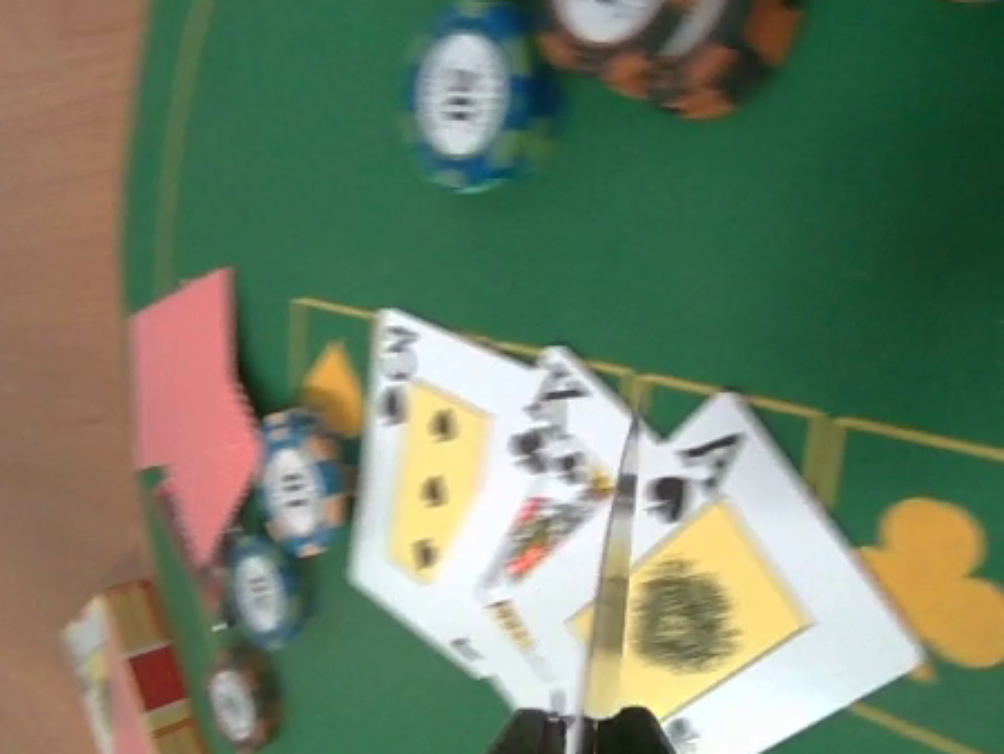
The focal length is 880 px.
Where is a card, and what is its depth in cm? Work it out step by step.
Pixel: (761, 627)
Endpoints: (640, 487), (809, 726)
Size in pixels = √((809 − 640)² + (726 − 487)²) = 293 px
Physical size ≈ 6.0 cm
Depth = focal length × physical size / size in pixels = 880 × 6.0 / 293 = 18.0 cm
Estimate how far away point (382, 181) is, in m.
0.238
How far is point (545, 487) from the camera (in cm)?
21.2
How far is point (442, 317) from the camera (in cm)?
22.9
